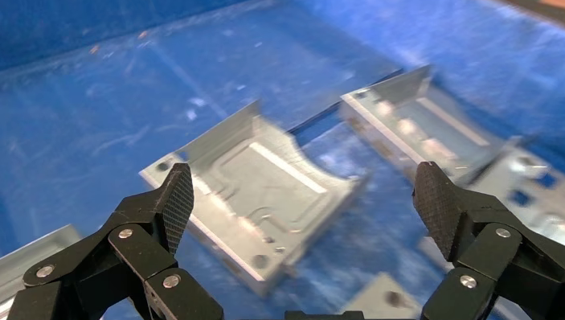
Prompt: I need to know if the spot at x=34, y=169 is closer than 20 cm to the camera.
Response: No

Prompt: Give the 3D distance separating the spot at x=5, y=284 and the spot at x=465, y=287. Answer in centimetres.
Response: 22.6

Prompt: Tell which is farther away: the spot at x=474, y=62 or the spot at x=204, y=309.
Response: spot at x=474, y=62

